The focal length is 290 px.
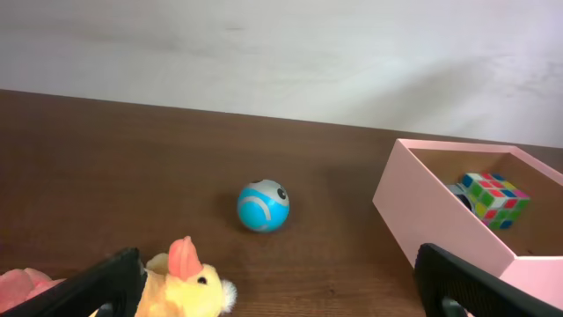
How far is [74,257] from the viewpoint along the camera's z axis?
27.1 centimetres

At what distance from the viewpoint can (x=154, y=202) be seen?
0.348 metres

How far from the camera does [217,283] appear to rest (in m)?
0.223

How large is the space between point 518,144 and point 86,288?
88.8 cm

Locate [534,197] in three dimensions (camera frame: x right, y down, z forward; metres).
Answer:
(0.326, 0.050, 0.367)

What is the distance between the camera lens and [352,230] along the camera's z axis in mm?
355

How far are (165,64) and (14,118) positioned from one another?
0.262 metres

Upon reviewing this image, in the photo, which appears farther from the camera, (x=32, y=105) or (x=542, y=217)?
(x=32, y=105)

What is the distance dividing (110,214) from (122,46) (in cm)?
36.2

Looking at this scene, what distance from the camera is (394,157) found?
0.363m

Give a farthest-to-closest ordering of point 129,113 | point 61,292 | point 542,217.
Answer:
point 129,113
point 542,217
point 61,292

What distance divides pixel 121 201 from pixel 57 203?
0.067 meters

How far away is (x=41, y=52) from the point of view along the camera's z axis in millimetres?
531

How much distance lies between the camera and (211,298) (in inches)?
8.39

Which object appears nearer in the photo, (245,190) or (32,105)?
(245,190)

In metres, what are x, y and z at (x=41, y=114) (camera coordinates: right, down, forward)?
(-0.422, -0.077, 0.494)

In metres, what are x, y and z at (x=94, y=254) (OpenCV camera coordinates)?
(-0.185, 0.093, 0.277)

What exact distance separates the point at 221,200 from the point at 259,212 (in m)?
0.091

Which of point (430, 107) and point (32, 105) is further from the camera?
point (430, 107)

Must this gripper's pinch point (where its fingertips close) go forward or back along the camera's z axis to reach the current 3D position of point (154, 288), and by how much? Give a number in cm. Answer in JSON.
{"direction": "forward", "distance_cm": 11.0}

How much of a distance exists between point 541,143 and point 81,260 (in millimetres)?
955

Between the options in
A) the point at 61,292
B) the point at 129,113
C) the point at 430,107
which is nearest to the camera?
the point at 61,292

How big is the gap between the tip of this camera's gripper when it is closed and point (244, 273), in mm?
206

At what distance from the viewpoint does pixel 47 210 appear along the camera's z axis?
0.316m

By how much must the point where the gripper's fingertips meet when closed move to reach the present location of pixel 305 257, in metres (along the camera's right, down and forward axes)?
(0.026, 0.073, 0.214)

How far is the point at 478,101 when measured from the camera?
25.16 inches

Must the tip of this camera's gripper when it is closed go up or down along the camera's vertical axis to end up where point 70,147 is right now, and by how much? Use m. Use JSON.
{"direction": "up", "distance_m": 0.051}
